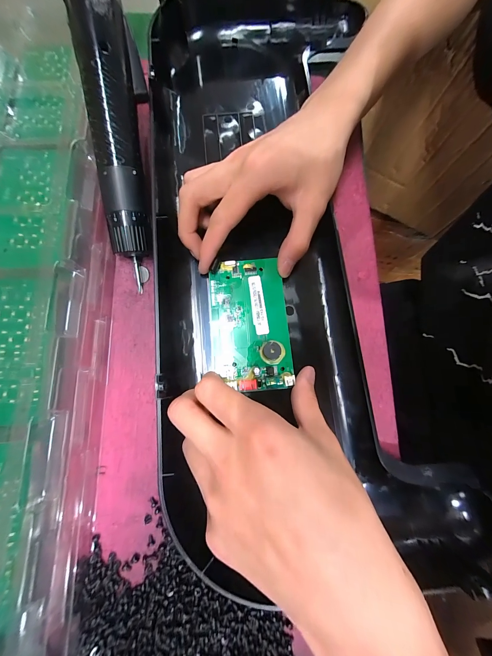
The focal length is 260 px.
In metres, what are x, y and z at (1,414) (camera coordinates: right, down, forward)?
(-0.166, 0.059, 0.178)

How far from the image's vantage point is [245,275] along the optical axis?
0.22 metres

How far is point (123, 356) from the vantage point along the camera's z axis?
0.696 ft

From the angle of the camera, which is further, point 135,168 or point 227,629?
point 135,168

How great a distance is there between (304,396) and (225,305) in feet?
0.30

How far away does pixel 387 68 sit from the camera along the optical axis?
0.20 metres

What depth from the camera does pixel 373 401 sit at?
0.20 m

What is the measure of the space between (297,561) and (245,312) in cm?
15.1

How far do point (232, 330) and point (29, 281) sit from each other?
0.515 feet

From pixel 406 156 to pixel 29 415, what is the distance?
545 millimetres

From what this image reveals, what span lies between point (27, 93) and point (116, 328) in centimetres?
22.5

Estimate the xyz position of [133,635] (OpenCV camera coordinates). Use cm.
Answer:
(-7.1, 19.4, 16.5)

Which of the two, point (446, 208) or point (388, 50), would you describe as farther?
point (446, 208)

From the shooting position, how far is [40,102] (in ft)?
0.76

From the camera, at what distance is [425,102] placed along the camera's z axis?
1.082 feet

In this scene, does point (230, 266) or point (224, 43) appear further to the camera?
point (224, 43)

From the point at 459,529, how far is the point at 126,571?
0.23 m

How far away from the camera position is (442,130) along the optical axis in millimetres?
347

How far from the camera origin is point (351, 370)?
20.0 centimetres

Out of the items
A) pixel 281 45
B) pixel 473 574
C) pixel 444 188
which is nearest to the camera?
pixel 473 574

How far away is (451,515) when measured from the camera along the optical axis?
17.8 cm

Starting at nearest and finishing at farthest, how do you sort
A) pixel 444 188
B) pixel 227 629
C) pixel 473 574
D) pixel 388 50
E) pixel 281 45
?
pixel 473 574 → pixel 227 629 → pixel 388 50 → pixel 281 45 → pixel 444 188

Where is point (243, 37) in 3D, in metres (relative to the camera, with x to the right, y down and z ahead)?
(-0.002, -0.300, 0.270)
